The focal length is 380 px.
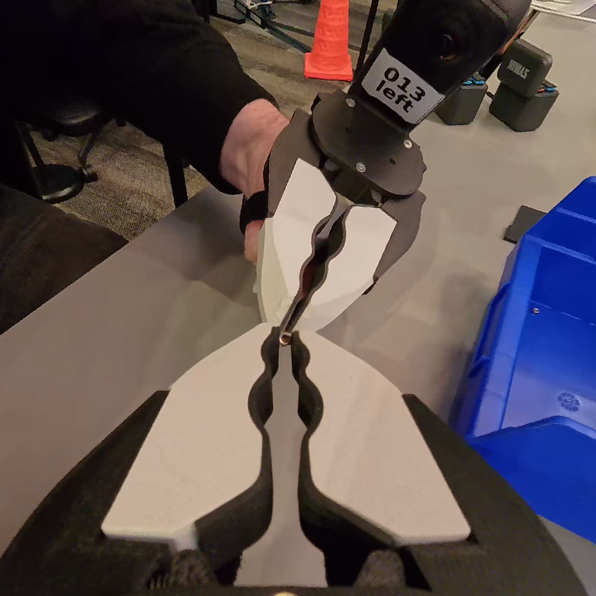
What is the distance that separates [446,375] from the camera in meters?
0.278

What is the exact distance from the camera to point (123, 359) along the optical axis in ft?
0.854

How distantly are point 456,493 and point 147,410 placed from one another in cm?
6.9

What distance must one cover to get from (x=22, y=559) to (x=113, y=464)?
20 millimetres

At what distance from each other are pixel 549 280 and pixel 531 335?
1.93 inches

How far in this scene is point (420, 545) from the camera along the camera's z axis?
58 millimetres

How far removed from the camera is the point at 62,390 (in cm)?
24.0

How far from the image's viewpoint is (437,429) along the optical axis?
8.3cm

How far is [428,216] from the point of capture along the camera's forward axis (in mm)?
420

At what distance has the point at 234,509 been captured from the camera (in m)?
0.063

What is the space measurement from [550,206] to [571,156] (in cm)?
15.9

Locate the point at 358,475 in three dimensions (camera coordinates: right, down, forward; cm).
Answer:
(1.2, 3.6, 7.1)

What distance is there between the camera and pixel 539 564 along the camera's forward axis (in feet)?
0.183

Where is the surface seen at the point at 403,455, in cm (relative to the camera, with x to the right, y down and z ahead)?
(2.2, 3.4, 7.6)

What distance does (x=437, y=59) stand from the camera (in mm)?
194

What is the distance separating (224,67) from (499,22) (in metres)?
0.226

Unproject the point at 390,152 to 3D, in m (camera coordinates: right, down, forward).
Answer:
(0.051, -0.078, 0.231)
